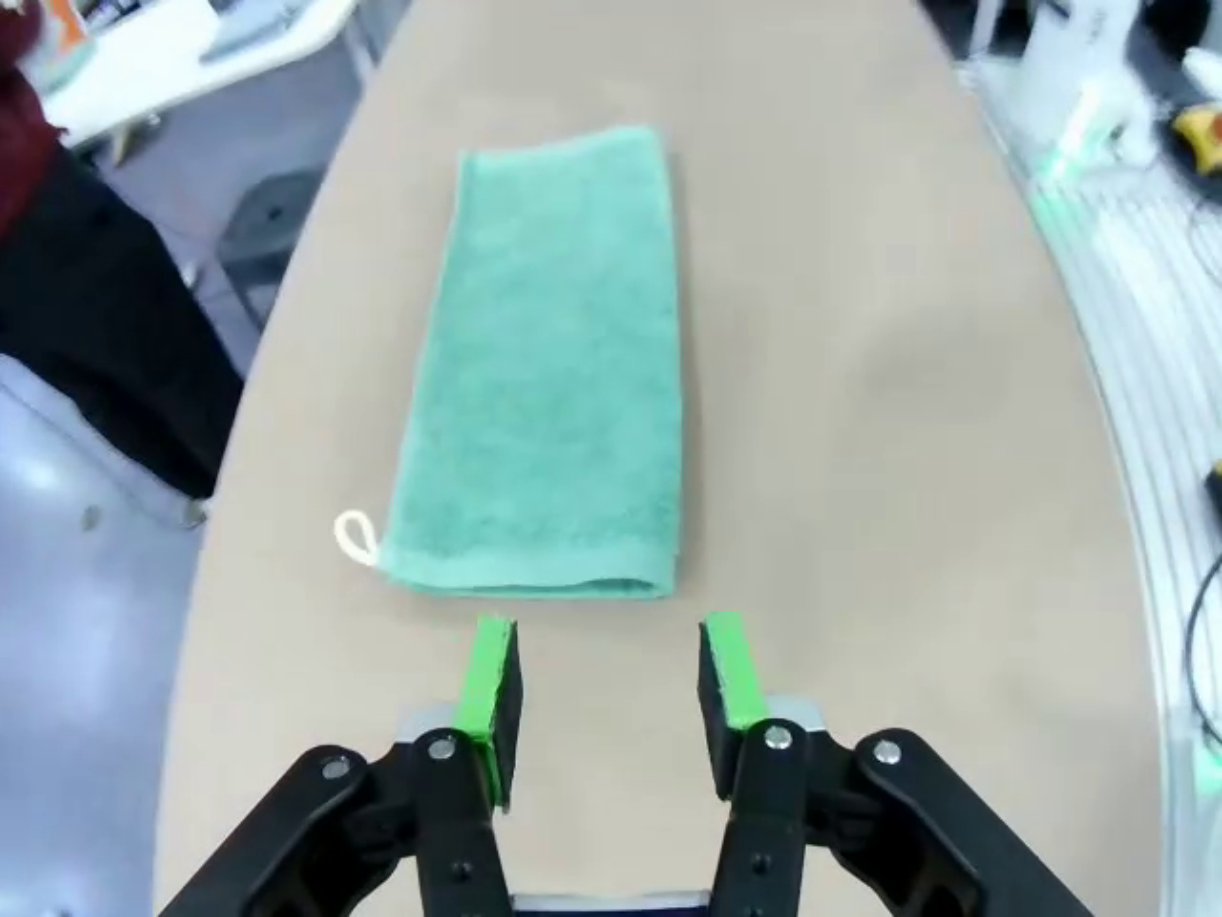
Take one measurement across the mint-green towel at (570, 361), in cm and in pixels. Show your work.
True size ≈ 17.0 cm
Edge pixels: (423, 357), (679, 365)
Size in pixels = √((679 − 423)² + (365 − 357)²) = 256 px
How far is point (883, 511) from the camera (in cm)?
36.5
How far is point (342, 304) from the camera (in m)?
0.490
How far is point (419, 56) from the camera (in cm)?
64.5
